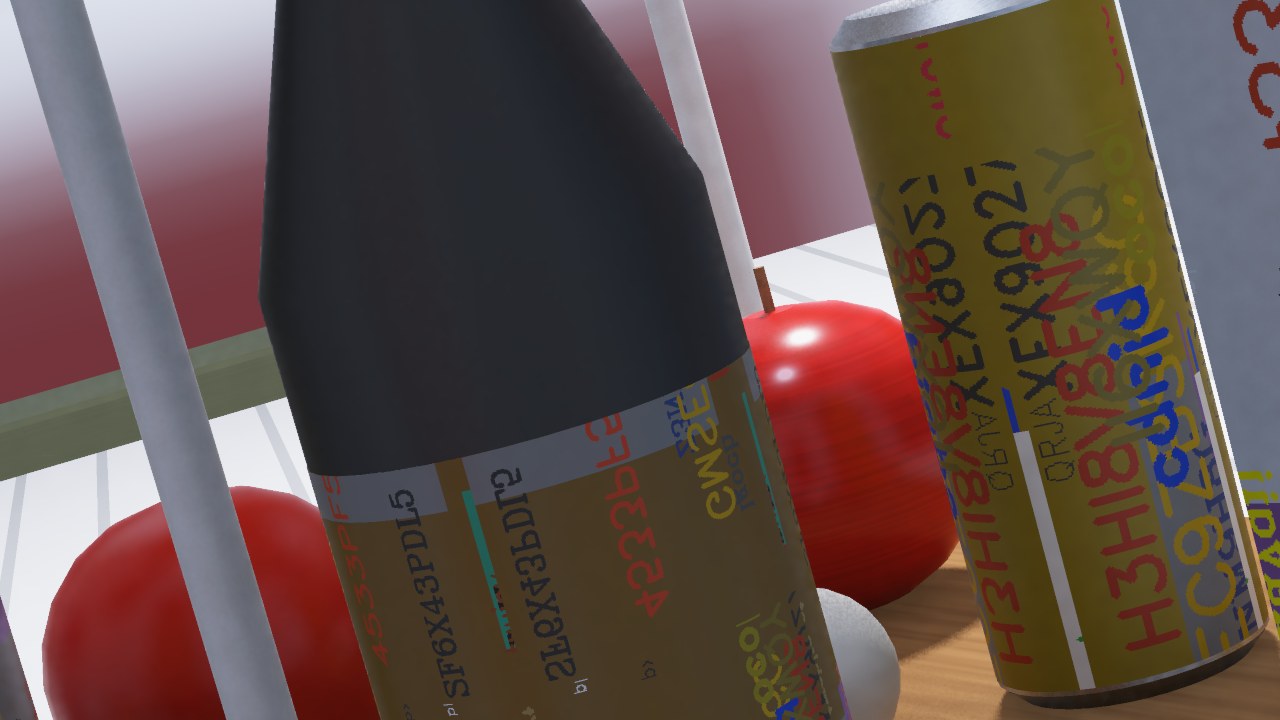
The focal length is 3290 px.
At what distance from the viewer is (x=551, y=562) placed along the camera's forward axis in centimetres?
40.3

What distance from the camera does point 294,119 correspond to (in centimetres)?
41.1

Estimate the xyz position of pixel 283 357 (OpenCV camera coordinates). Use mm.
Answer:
(-45, 0, 417)

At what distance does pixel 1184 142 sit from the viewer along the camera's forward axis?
505 mm

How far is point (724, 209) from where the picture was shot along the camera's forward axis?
878mm

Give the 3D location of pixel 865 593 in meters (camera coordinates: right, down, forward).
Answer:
(0.049, 0.050, 0.710)

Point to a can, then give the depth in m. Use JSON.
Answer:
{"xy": [1052, 344], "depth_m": 0.593}

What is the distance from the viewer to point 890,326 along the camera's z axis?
2.355 feet

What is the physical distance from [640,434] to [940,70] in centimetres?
20.0

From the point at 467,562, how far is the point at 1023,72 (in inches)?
8.50

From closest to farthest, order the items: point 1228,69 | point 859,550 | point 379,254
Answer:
point 379,254 < point 1228,69 < point 859,550

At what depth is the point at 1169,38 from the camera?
1.644 feet

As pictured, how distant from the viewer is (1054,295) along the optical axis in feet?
1.939

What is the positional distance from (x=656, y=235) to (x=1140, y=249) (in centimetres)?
21.0

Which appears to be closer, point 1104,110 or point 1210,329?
point 1210,329

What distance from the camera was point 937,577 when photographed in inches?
29.30

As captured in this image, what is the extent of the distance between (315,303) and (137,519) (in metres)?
0.292
